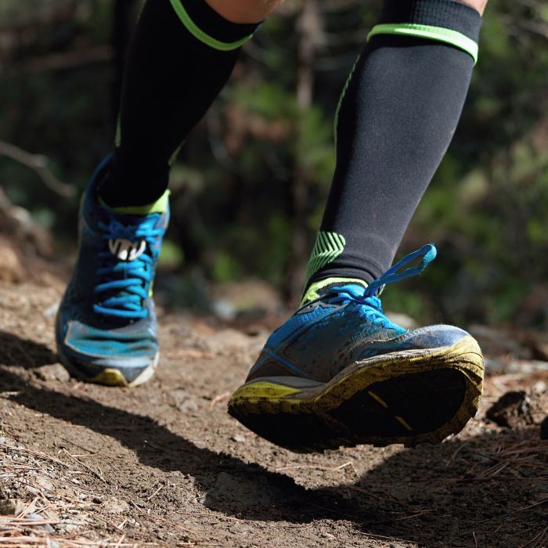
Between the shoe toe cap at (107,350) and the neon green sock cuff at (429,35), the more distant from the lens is the shoe toe cap.
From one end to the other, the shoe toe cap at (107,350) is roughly 11.2 centimetres.
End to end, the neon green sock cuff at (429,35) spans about 10.3 centimetres.
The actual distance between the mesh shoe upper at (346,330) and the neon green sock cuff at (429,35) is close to 30.1 centimetres.
